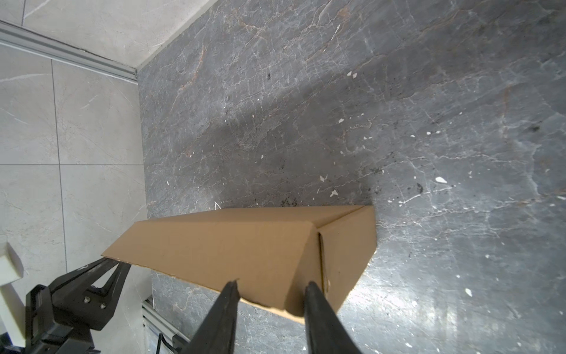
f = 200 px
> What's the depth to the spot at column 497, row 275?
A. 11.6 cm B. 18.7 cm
B
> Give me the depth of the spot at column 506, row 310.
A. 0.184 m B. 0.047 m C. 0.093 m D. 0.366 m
A
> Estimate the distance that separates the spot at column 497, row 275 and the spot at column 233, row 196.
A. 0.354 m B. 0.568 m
A
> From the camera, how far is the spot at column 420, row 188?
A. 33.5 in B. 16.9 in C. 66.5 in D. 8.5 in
D
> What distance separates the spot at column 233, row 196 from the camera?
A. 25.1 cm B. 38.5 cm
B
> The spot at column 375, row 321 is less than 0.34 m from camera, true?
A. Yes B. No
A
